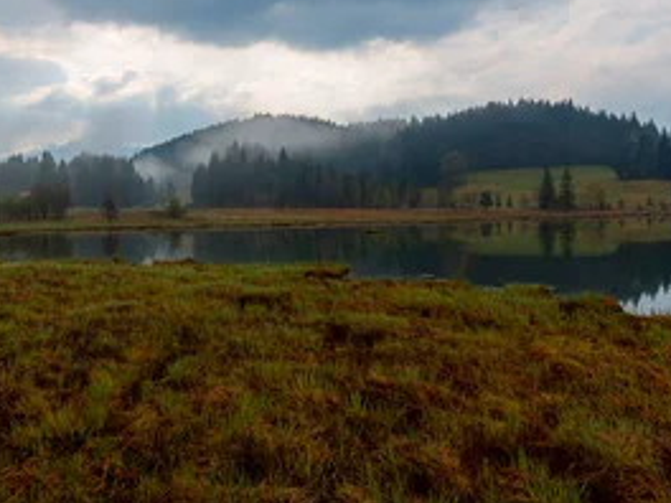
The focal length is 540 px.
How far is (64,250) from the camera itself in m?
45.6

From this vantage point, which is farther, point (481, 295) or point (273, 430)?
point (481, 295)

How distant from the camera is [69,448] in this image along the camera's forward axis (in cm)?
488

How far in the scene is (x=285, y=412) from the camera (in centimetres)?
583

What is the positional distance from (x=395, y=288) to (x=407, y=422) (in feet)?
31.0

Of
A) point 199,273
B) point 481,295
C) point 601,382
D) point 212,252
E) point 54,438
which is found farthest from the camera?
point 212,252

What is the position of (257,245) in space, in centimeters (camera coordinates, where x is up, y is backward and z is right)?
(71, -5564, -880)

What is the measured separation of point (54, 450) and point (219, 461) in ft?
5.34

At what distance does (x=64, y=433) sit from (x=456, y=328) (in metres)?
6.92

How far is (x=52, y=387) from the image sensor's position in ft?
20.7

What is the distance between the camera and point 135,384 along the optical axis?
6.57 m

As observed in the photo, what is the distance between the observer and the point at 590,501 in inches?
176

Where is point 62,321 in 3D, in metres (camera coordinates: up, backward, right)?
(-1.32, -9.45, -5.22)

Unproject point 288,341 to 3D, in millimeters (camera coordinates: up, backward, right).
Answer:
(-1444, -8768, -884)

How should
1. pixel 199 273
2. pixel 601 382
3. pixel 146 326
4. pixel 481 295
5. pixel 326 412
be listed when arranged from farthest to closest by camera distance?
1. pixel 199 273
2. pixel 481 295
3. pixel 146 326
4. pixel 601 382
5. pixel 326 412

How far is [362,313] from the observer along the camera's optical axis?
1080cm

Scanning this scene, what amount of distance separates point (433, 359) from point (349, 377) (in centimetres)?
140

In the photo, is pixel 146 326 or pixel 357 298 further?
pixel 357 298

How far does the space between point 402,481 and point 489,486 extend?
0.65m

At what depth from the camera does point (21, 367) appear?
6.94 meters

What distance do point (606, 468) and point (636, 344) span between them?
18.6 feet

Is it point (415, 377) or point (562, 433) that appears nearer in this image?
point (562, 433)

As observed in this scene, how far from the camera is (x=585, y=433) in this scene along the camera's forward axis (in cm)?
532
